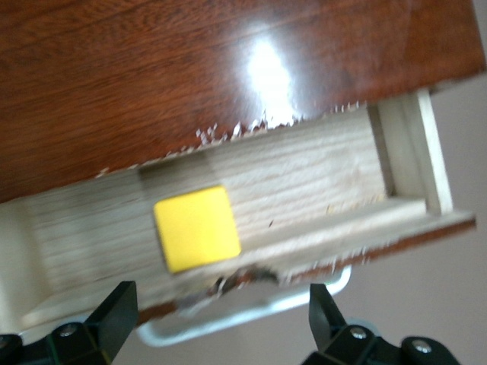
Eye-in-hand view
the block width, estimated: 5.3 centimetres
depth reading for the block: 20.2 centimetres
range to the handle: 23.0 centimetres
